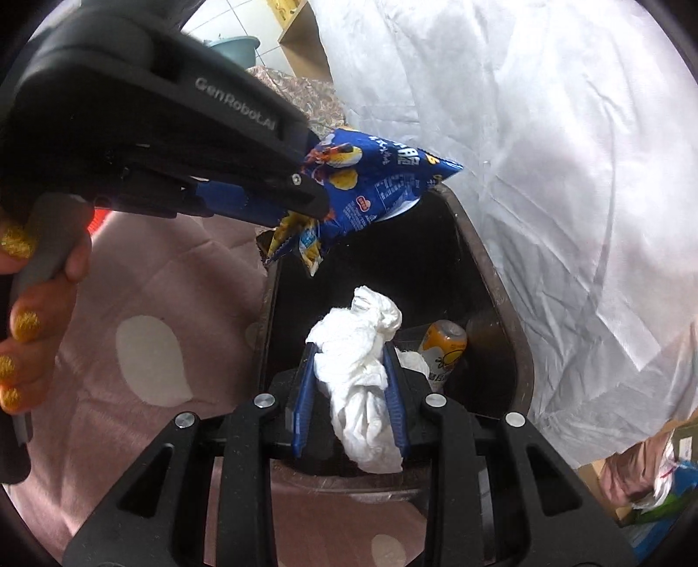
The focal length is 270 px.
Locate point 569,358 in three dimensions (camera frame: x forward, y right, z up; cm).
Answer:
(17.4, 19.9, -6.9)

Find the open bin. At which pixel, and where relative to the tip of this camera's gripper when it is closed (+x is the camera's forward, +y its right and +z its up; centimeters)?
[518,349], offset (0.8, 10.2, -0.5)

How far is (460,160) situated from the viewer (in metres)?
0.25

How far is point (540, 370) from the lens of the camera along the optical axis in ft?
0.76

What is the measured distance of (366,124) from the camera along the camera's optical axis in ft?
1.43

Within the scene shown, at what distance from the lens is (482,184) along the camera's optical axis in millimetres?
227

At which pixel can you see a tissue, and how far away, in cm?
(357, 370), 10.3 cm

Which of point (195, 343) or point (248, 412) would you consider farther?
point (195, 343)

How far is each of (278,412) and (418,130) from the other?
1.263 feet

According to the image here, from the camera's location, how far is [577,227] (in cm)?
12.6

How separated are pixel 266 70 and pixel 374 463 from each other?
0.83 m

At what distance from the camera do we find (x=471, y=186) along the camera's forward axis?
249 millimetres

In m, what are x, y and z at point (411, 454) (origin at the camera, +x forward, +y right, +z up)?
(0.063, 0.017, -0.049)

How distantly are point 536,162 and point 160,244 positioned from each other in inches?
11.22

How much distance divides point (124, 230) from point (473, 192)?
31.2cm

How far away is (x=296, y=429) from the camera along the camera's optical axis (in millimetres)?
72

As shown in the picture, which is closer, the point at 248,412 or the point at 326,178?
the point at 248,412

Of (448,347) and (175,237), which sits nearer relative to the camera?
(175,237)

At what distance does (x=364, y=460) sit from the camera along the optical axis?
0.09 meters
